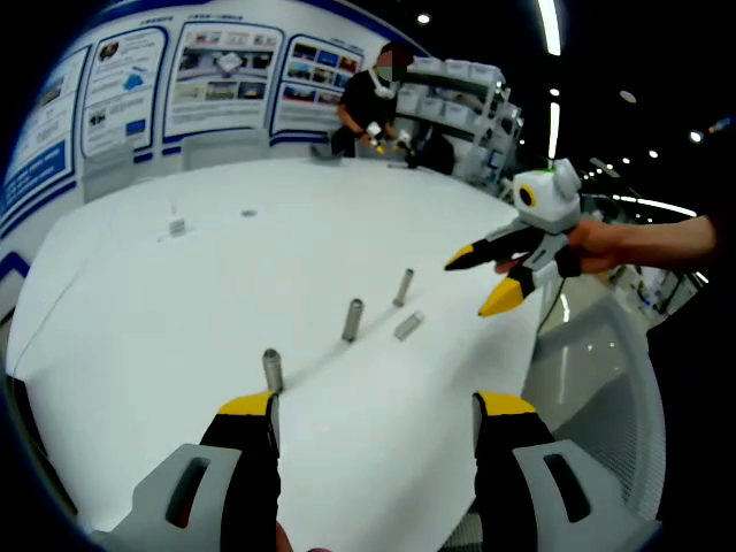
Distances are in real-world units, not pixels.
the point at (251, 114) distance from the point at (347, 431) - 2347 mm
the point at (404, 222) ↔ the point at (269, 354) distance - 519 mm
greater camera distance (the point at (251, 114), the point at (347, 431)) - the point at (251, 114)
